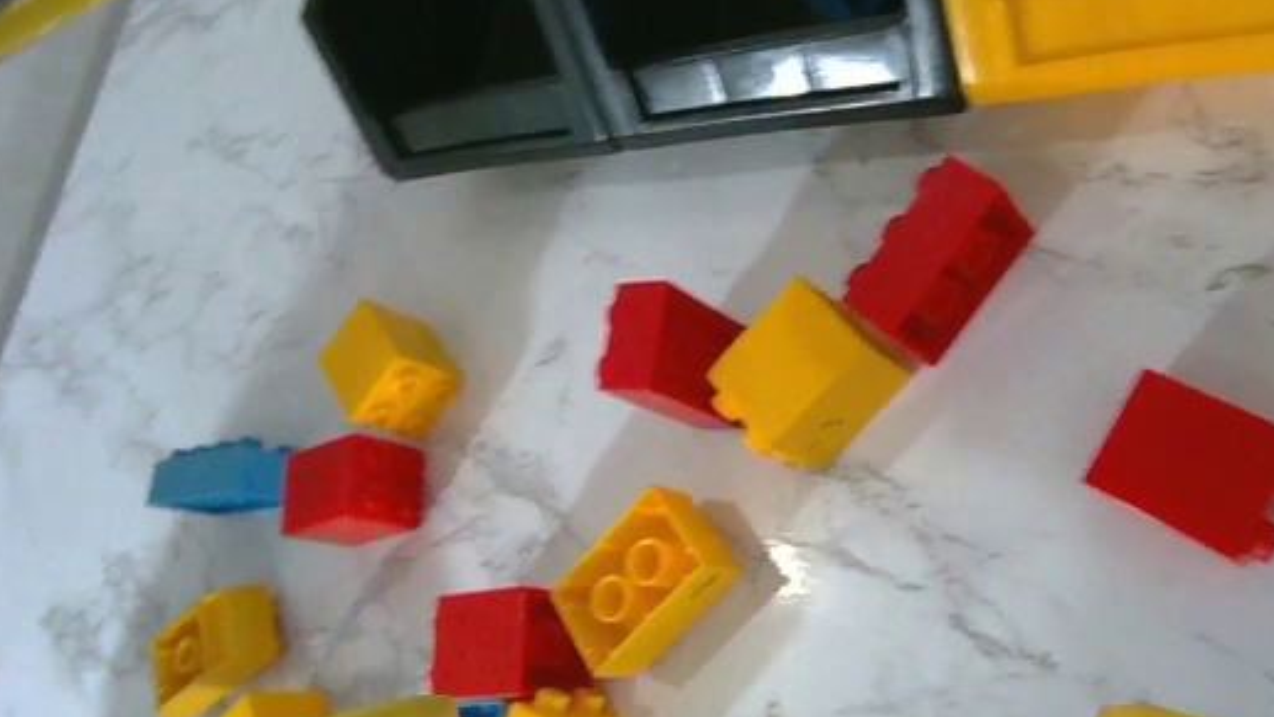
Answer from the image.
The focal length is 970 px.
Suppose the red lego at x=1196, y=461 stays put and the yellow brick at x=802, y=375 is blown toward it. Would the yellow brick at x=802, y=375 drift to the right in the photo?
Yes

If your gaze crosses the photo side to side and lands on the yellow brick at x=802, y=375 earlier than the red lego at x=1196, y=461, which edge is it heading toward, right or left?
Right

